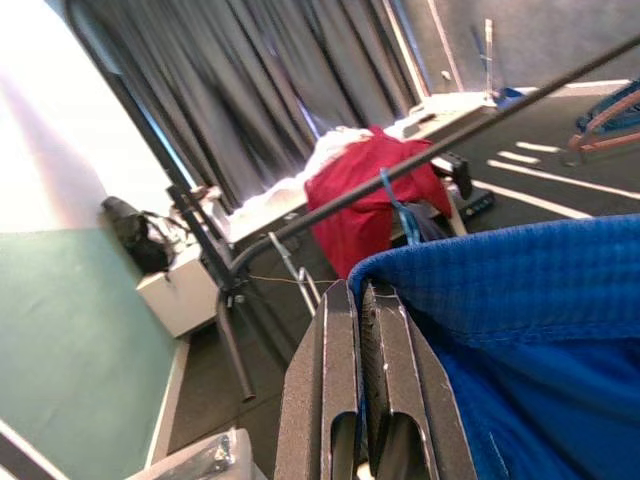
Between the spot at pixel x=334, y=372 and the spot at pixel x=518, y=292, the one lying at greater depth is the spot at pixel x=518, y=292.
The picture puts the spot at pixel x=508, y=308 at a depth of 9.7 cm.
Measured from the camera, the spot at pixel x=491, y=431 is 9.2 cm away.
The spot at pixel x=438, y=262 has a depth from the camera of 9.1 cm.
Between the spot at pixel x=518, y=292 and the spot at pixel x=508, y=308, the distance is 0.5 cm.
